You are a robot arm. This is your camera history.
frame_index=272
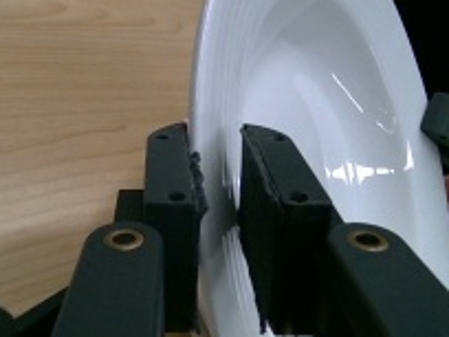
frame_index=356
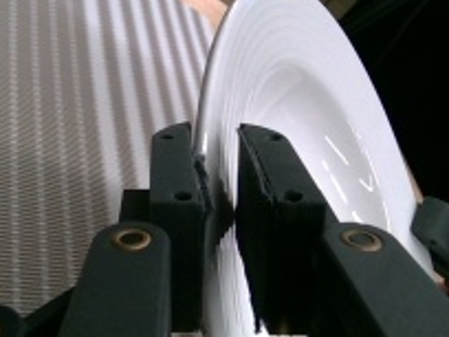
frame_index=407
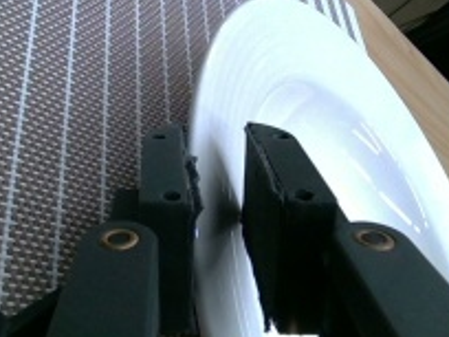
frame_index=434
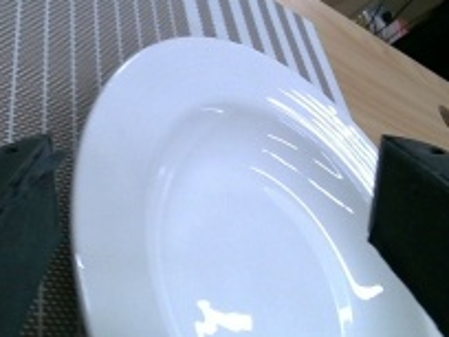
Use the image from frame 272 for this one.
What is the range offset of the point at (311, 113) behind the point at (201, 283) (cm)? 12.4 centimetres
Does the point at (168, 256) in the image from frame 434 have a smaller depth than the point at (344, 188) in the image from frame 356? yes
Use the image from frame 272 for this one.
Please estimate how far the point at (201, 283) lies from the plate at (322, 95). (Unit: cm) 14.9 centimetres
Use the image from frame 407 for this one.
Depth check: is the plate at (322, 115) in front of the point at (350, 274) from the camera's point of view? no
